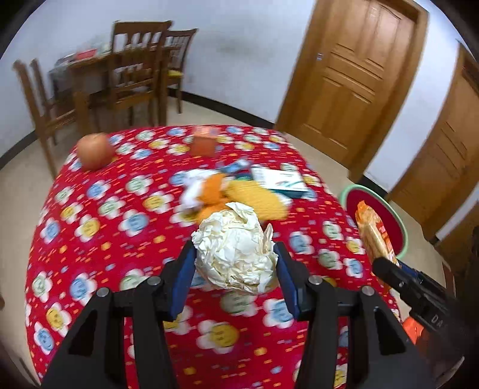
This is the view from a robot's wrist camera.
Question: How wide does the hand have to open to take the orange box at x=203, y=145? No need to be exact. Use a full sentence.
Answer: Measured across, the orange box at x=203, y=145 comes to 4 centimetres.

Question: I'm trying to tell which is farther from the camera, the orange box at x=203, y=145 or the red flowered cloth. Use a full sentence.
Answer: Comparing how far the orange box at x=203, y=145 and the red flowered cloth are from the camera, the farther is the orange box.

